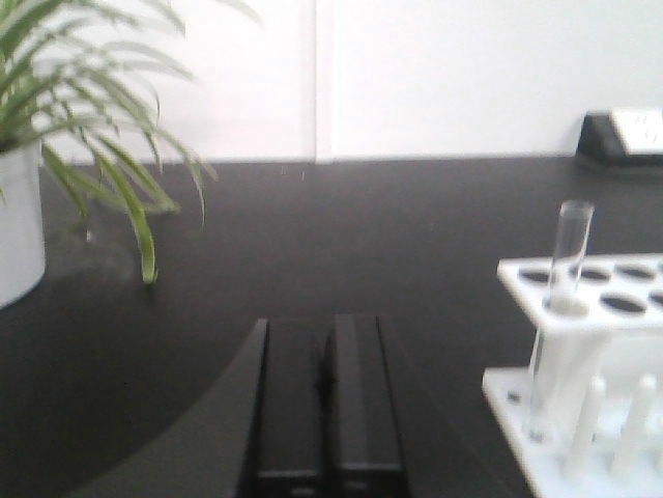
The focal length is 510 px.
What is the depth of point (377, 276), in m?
0.51
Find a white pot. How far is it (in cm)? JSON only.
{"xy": [22, 230], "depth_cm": 45.3}
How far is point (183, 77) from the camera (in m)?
0.79
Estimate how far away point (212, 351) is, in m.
0.40
